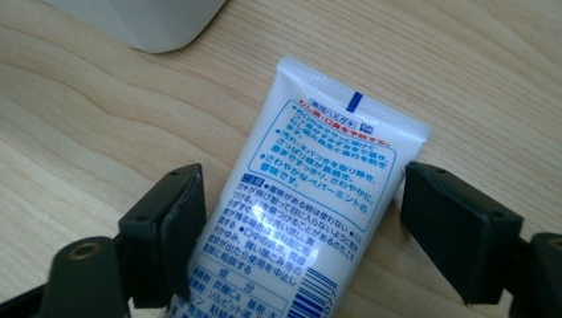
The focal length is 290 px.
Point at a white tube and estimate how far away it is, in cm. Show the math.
Pixel: (312, 206)
Opposite edges: (225, 186), (365, 250)
Apparent span = √((365 - 225)² + (250 - 186)²) = 154 px
Actual span ≈ 4.8 cm
Depth = focal length × actual span / apparent span = 290 × 4.8 / 154 = 9.0 cm
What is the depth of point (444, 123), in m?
0.12
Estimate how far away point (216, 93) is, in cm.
11.8
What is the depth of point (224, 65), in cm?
12.1
